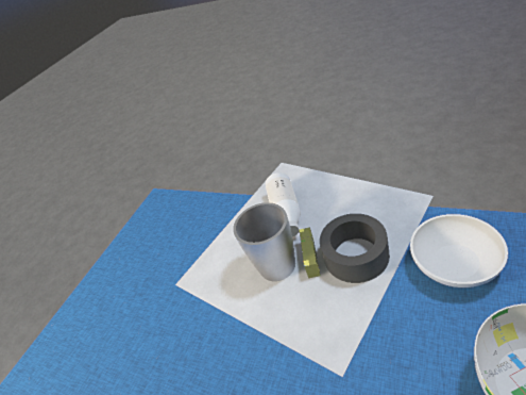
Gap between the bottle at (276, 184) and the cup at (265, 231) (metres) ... 0.014
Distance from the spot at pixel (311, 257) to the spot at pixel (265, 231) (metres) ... 0.100
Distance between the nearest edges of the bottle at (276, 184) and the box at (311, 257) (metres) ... 0.008
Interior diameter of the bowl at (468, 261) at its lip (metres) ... 0.128
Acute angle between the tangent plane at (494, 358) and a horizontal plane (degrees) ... 46
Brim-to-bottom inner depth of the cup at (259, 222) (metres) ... 0.114
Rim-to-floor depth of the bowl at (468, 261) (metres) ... 0.036
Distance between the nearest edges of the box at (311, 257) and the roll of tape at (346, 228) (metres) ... 0.012
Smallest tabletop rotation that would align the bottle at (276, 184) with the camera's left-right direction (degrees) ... 81
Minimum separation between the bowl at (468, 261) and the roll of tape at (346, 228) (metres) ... 0.035
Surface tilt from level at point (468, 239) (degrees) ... 34
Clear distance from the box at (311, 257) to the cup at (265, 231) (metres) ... 0.013
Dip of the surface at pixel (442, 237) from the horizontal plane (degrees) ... 34
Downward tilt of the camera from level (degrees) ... 40
